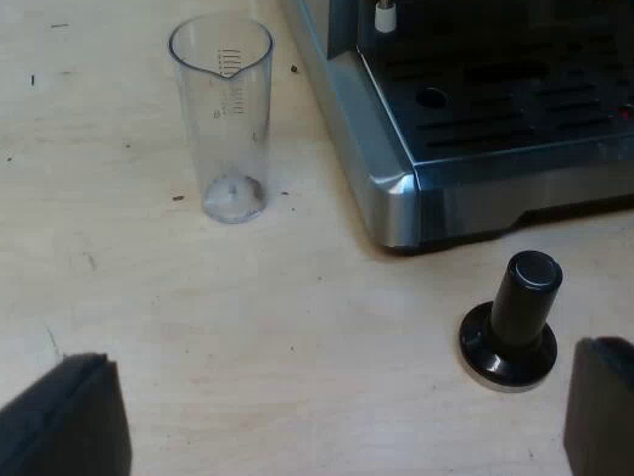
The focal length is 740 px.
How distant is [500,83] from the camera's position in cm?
44.7

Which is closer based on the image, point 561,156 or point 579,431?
point 579,431

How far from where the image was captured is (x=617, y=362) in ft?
0.34

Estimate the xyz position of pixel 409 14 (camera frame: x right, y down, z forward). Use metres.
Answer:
(0.056, -0.135, 0.444)

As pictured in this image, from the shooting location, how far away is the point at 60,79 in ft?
1.74

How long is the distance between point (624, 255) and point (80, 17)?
43.4cm

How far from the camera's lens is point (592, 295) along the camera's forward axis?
412 millimetres

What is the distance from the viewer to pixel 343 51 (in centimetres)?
46.7

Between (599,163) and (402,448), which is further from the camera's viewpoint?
(599,163)

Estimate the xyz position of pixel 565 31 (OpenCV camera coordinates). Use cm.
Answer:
(16.2, -13.5, 48.2)

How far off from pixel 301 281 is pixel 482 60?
0.596 feet

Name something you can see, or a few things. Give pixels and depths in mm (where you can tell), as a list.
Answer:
- black-knob tamper (511, 322): 352 mm
- clear measuring glass (223, 115)

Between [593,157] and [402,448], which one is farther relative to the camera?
[593,157]

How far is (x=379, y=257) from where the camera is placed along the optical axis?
426 millimetres

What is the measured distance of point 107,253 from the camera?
0.42 meters

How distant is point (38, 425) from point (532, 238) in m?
0.38

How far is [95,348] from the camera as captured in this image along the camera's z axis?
0.38 metres

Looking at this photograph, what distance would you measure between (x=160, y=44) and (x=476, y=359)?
34.4 cm
